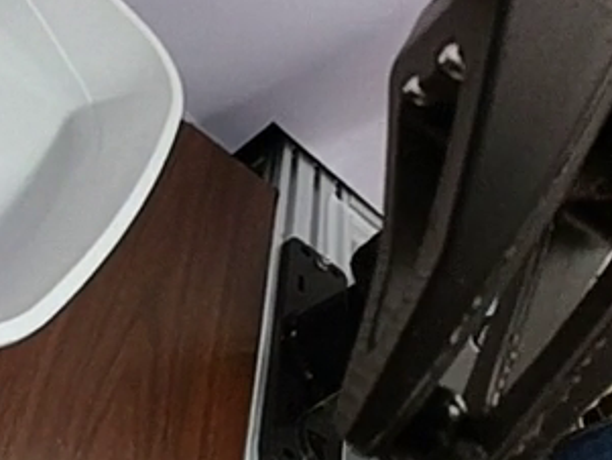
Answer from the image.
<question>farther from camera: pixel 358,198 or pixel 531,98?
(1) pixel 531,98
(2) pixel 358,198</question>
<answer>(2)</answer>
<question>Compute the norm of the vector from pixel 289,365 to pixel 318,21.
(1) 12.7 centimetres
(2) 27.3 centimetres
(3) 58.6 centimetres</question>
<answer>(2)</answer>
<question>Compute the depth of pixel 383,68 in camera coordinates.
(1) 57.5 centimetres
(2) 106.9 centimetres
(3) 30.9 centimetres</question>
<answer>(1)</answer>
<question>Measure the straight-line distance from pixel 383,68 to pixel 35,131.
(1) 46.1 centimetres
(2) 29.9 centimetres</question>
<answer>(2)</answer>
